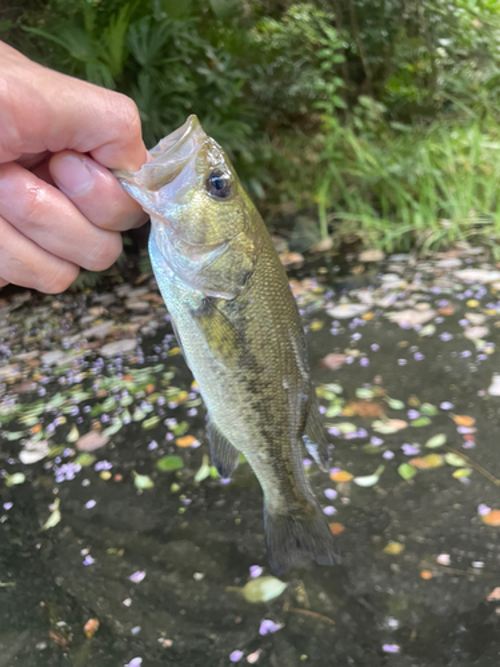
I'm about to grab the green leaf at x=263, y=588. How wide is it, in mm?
Somewhere near 20 mm.
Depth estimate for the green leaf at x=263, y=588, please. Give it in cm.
Depth: 54.5 cm.
